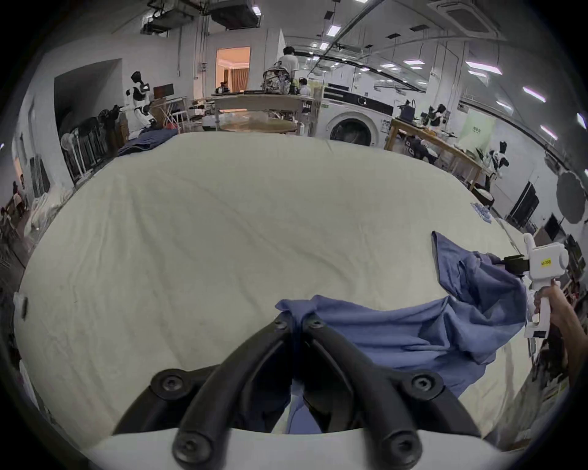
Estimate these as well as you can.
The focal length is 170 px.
[INFO] range delta the spot at pixel 385,128 minus the spot at pixel 288,229: 830 millimetres
[INFO] range delta the spot at pixel 203,151 minus the spot at pixel 305,186: 102 millimetres
[INFO] range delta the spot at pixel 255,92 minus the spot at pixel 439,208: 617 millimetres
[INFO] the spot at pixel 286,90 depth: 1137 millimetres
